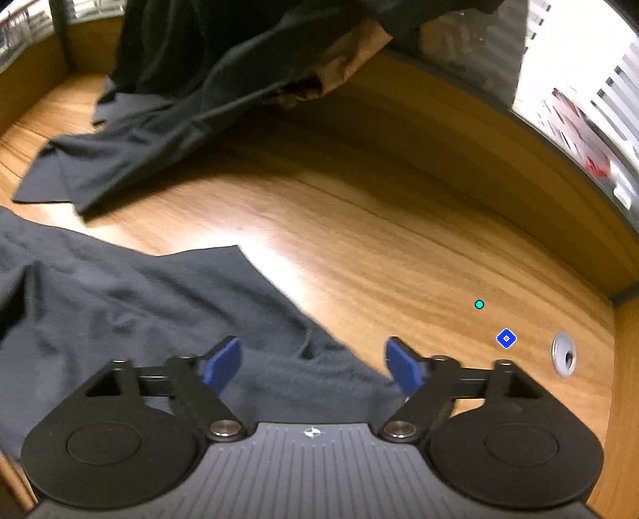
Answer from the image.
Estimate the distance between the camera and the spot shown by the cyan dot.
246 mm

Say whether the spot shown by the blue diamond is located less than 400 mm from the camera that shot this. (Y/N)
Y

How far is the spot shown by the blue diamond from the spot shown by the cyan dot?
44 mm

